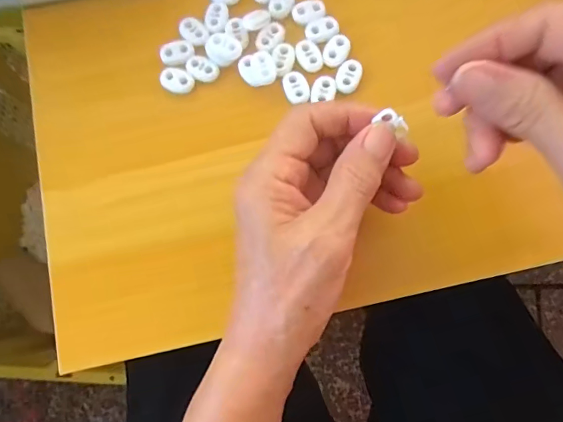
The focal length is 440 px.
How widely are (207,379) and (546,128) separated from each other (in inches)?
7.42

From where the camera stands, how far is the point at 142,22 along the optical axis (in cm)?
29.6

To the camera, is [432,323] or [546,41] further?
[432,323]

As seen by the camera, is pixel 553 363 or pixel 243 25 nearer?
pixel 243 25

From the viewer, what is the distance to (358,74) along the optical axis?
0.930 ft

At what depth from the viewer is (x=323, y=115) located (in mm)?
210

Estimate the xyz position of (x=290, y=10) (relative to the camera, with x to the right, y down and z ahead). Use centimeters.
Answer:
(0.6, -13.4, 29.6)

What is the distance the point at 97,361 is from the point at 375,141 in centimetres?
21.1

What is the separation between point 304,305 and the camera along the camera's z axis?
0.644 feet

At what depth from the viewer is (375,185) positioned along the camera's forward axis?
0.672 feet

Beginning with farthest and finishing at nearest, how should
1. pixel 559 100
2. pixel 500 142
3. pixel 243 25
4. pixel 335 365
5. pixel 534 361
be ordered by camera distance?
pixel 335 365, pixel 534 361, pixel 243 25, pixel 500 142, pixel 559 100

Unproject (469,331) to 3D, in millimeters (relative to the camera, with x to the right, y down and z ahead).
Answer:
(165, 106, 388)

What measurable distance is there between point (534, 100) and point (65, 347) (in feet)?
0.903

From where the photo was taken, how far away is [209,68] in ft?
0.947

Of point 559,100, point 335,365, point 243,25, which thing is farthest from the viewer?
point 335,365

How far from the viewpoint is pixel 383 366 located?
1.357 ft

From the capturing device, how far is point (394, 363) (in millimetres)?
410

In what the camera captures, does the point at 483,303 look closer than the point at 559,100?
No

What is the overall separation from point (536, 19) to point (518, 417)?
0.309 meters

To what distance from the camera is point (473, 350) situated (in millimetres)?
382

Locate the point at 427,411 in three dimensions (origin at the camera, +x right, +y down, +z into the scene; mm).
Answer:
(127, 174, 384)

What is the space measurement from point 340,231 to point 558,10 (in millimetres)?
122

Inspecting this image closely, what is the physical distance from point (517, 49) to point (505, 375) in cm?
28.7
